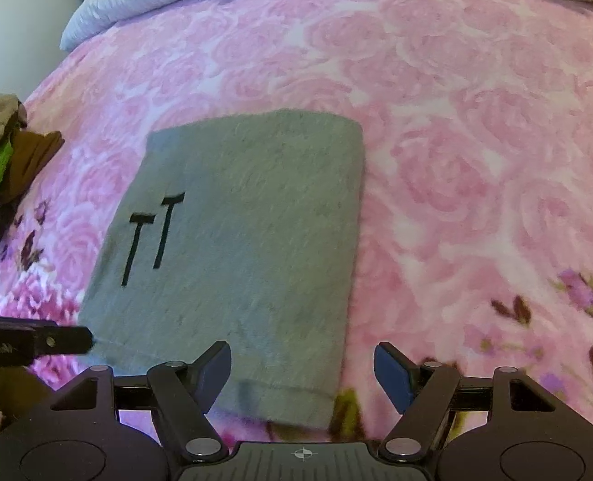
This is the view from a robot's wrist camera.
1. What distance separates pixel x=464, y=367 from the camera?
From the lens, pixel x=464, y=367 is about 16.8 centimeters away.
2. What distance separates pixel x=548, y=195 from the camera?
From the lens, pixel x=548, y=195 is about 20.3 centimeters away.
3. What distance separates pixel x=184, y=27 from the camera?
From the lens, pixel x=184, y=27 is about 53.5 centimeters away.
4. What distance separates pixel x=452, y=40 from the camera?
From the lens, pixel x=452, y=40 is about 32.2 centimeters away.
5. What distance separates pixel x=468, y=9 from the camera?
From the lens, pixel x=468, y=9 is about 35.7 centimeters away.
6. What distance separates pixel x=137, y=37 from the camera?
From the lens, pixel x=137, y=37 is about 60.0 centimeters away.
